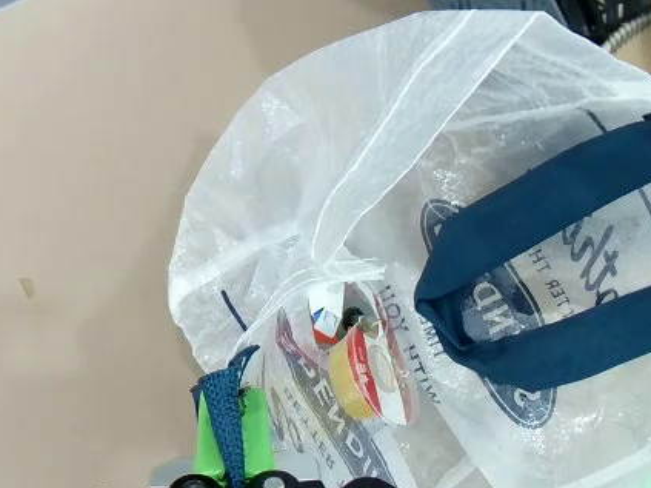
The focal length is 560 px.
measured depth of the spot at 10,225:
30.6 centimetres.
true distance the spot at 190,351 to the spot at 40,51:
22.5 centimetres.
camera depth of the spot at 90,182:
32.7 centimetres.
